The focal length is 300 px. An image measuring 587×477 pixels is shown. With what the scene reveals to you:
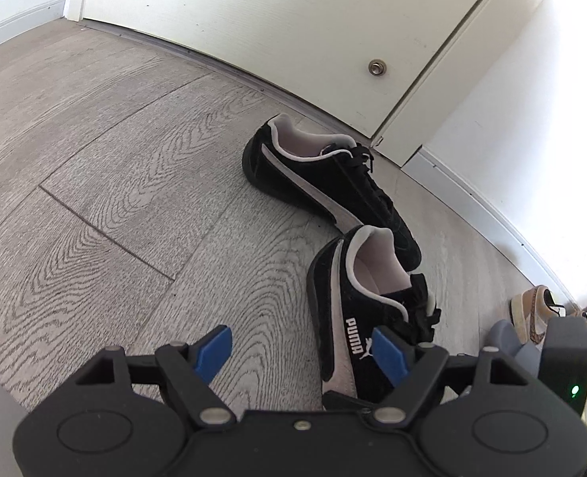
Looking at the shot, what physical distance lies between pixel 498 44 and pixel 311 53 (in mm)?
298

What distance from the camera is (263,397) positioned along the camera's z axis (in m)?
0.20

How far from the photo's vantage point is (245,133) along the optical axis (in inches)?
15.12

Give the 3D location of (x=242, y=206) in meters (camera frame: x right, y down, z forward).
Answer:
(-0.054, -0.034, 0.307)

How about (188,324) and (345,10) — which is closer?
(188,324)

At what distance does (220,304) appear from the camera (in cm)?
23.7

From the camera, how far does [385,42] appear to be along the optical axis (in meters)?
0.36

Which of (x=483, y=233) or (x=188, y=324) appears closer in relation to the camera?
(x=188, y=324)

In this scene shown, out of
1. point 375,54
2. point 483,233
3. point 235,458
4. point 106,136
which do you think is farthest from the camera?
point 483,233

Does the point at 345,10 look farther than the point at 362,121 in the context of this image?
No

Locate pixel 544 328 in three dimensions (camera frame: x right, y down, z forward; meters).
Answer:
(0.411, 0.138, 0.341)

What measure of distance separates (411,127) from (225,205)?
335 mm

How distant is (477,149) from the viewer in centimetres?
42.1

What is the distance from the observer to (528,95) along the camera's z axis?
0.32m

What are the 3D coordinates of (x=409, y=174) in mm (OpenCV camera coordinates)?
(207, -117, 498)

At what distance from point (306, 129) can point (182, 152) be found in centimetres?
21.1

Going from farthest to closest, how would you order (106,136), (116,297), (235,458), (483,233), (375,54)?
(483,233)
(375,54)
(106,136)
(116,297)
(235,458)

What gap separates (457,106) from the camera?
15.32 inches

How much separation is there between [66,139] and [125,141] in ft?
0.26

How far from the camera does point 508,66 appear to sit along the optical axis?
30.6cm

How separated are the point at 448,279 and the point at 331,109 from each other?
0.33m

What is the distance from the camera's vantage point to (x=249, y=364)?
8.54 inches

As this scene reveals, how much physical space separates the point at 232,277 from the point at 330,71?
0.37 meters
